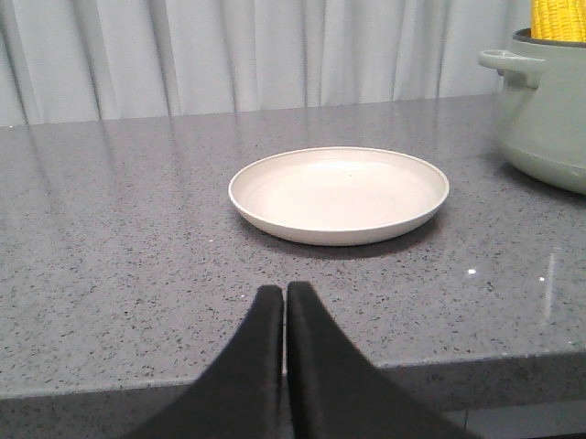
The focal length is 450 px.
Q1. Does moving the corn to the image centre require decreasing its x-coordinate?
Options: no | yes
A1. yes

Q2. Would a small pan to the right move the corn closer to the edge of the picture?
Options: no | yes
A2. no

